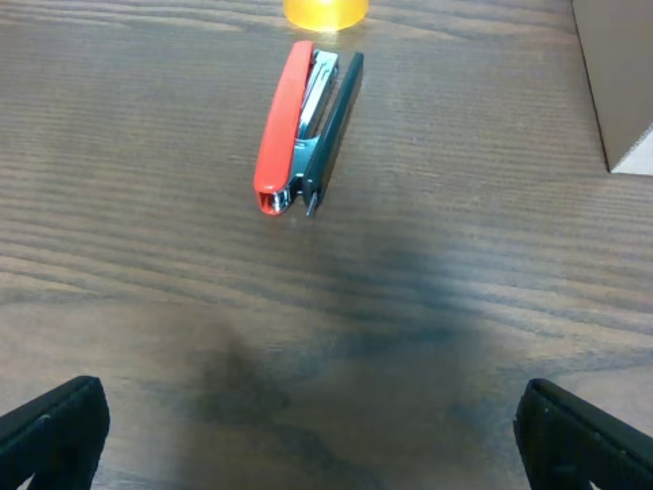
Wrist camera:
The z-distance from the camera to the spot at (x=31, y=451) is 7.1 cm.
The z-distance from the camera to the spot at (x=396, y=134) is 23.1 cm.
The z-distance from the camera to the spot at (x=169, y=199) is 21.4 cm.
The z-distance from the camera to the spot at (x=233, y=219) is 20.8 cm.
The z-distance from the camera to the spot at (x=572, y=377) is 17.3 cm.
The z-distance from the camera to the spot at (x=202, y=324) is 18.4 cm.
